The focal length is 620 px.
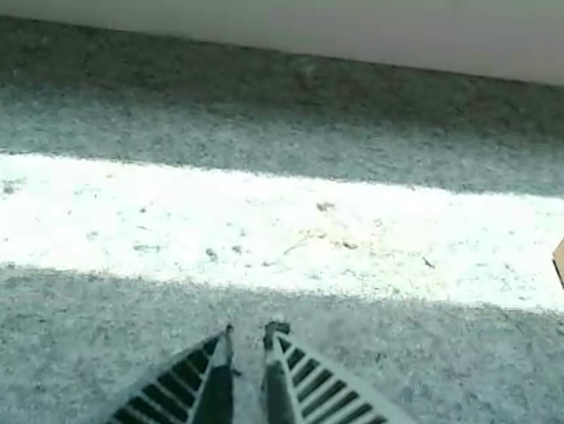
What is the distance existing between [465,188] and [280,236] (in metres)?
0.13

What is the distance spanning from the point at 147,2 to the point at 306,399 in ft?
1.24

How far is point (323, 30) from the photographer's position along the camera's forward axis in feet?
1.51

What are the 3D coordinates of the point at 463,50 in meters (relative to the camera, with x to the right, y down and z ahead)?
(0.139, -0.124, 0.487)

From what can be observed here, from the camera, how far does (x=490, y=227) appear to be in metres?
0.35

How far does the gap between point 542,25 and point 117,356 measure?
408 mm

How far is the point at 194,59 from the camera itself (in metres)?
0.43

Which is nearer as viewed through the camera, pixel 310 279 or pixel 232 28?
pixel 310 279

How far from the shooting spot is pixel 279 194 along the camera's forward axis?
0.34m

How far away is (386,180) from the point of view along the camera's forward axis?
36.8 centimetres

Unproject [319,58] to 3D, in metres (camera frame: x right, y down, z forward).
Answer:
(0.027, -0.114, 0.468)

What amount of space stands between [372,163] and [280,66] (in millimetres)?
115

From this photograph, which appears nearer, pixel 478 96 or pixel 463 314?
pixel 463 314

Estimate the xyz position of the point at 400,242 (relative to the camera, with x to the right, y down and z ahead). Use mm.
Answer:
(63, 16, 328)

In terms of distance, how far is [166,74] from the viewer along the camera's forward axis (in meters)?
0.41

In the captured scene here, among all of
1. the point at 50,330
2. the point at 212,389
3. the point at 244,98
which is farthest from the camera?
the point at 244,98

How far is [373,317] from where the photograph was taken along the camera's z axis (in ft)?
0.93

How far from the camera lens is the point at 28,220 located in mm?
284

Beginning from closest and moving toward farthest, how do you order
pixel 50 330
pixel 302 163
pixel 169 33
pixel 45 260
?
1. pixel 50 330
2. pixel 45 260
3. pixel 302 163
4. pixel 169 33

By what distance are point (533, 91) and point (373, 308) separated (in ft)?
0.98

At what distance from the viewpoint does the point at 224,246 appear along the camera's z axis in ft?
0.98

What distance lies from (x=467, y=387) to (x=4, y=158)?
9.72 inches

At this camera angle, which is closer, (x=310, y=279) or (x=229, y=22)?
(x=310, y=279)
